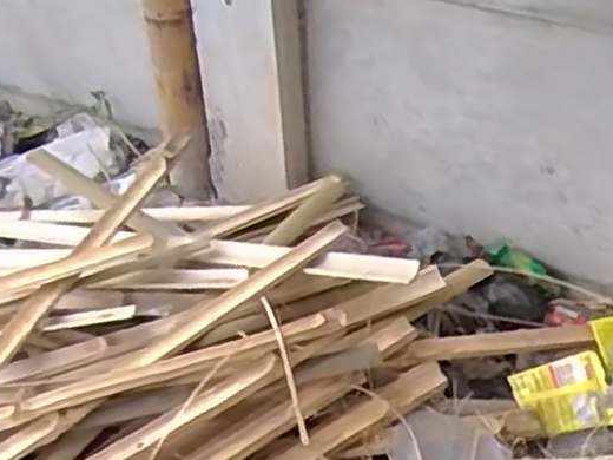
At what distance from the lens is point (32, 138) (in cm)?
164.7

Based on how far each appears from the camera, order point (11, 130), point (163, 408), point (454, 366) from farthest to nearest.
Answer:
1. point (11, 130)
2. point (454, 366)
3. point (163, 408)

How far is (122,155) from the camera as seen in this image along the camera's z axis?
5.195ft

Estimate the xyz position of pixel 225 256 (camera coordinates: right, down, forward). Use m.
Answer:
(-0.113, 0.037, 1.201)

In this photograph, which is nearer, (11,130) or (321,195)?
(321,195)

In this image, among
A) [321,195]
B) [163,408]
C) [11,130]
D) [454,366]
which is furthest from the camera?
[11,130]

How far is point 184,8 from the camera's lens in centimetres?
133.5

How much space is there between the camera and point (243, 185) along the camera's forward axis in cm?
146.9

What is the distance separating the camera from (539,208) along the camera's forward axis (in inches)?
47.55

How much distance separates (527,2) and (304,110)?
0.404 m

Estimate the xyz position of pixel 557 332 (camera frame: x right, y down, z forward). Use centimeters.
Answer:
(34.4, 14.0, 117.1)

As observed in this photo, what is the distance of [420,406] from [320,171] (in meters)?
0.486

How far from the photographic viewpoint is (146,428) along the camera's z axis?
40.15 inches

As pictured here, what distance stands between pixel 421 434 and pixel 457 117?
454 millimetres

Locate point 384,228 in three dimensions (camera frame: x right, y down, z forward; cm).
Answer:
(12.7, -0.3, 139.0)

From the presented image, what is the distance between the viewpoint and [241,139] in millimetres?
1403

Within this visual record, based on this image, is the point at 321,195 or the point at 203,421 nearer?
the point at 203,421

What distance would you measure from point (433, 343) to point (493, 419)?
0.405 ft

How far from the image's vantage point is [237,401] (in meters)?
1.047

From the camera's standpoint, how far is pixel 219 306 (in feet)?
3.676

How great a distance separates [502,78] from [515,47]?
4.6 cm

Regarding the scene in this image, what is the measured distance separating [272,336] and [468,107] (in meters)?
0.441

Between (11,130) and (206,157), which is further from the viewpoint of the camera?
(11,130)
